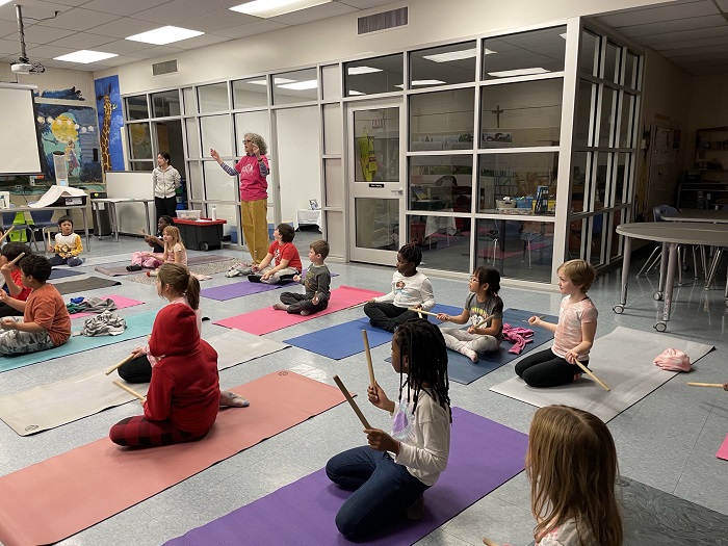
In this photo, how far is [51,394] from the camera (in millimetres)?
3336

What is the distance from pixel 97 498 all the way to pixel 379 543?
121 cm

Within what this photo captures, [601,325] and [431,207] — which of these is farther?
[431,207]

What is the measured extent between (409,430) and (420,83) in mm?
5353

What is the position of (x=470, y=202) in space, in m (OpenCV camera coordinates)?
(1.25, -0.83, 6.40)

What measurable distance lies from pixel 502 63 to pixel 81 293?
5250 millimetres

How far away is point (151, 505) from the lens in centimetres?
224

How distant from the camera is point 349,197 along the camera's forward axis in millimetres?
7582

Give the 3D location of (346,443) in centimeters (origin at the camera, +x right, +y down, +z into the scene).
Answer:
(-9, 85, 272)

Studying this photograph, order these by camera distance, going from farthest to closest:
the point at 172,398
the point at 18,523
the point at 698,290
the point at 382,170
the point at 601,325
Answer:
the point at 382,170 > the point at 698,290 > the point at 601,325 > the point at 172,398 > the point at 18,523

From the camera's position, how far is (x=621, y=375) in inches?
139

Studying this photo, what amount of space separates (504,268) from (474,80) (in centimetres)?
217

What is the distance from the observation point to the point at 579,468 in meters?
1.30

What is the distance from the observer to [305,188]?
12078 millimetres

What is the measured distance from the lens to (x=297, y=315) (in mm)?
5020

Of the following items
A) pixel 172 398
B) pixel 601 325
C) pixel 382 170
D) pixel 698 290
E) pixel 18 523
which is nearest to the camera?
pixel 18 523

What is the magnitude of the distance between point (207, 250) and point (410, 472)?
25.2 feet

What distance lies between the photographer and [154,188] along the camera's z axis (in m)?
9.43

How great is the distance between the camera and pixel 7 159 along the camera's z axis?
9.14 meters

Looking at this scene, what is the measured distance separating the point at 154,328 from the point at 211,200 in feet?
23.5

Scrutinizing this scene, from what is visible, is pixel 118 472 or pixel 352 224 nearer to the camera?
pixel 118 472

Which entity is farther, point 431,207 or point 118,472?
point 431,207

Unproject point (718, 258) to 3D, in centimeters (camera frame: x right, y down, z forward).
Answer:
(376, -15, 578)
